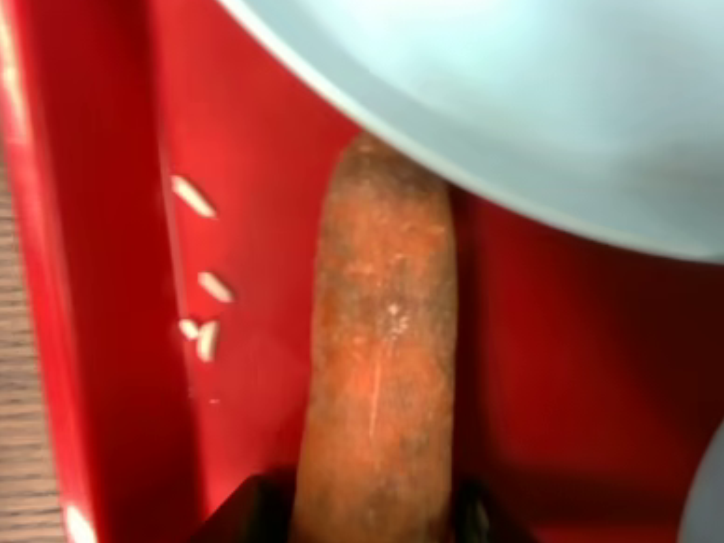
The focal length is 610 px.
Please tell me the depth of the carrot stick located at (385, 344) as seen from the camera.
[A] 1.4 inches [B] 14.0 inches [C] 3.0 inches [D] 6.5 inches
C

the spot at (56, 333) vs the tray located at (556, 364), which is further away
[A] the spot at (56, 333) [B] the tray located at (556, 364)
B

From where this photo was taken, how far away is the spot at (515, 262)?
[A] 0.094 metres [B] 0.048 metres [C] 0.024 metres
A

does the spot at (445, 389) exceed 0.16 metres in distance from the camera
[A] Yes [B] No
B

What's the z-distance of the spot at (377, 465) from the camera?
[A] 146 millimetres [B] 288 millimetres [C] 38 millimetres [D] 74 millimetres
D

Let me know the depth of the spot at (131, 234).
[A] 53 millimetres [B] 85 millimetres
B

